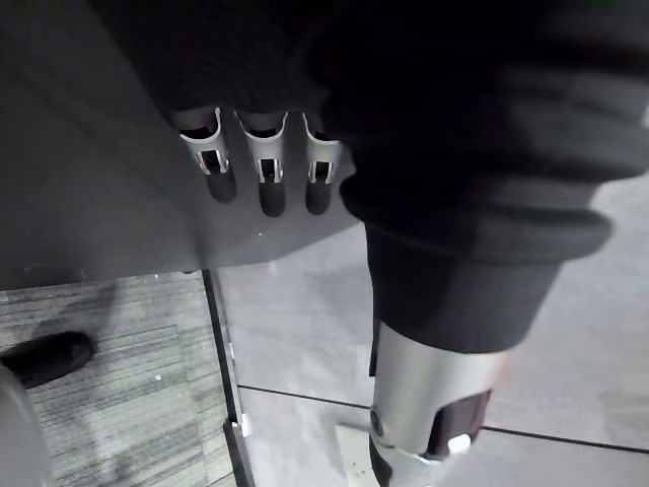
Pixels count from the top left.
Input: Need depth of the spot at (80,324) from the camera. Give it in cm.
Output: 59.9 cm
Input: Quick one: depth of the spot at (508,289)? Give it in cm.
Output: 7.0 cm
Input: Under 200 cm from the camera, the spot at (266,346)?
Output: Yes
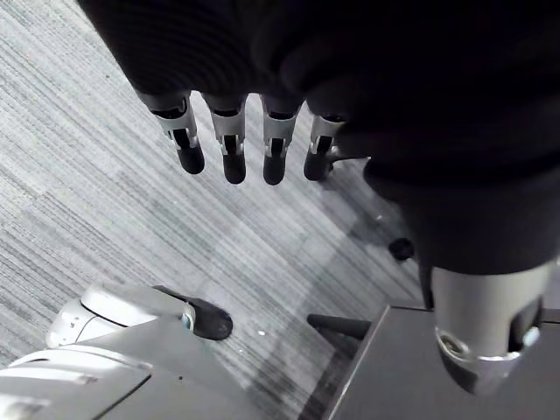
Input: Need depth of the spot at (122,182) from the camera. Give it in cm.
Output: 55.7 cm
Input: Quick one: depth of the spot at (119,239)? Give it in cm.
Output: 54.0 cm
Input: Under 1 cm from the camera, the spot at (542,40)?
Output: No
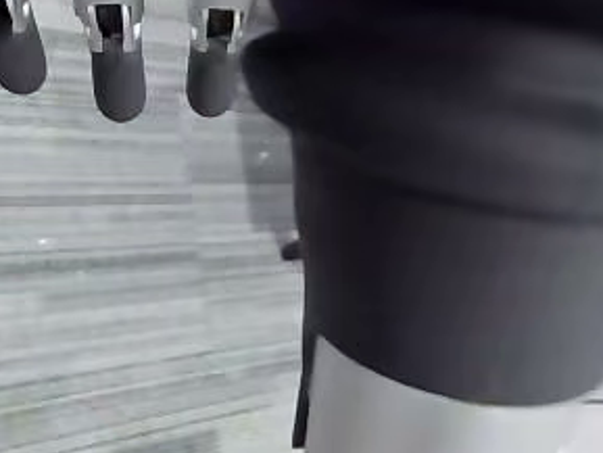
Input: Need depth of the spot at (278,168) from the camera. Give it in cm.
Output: 89.2 cm
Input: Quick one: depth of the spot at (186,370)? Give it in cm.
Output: 73.6 cm
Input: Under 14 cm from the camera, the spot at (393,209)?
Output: Yes
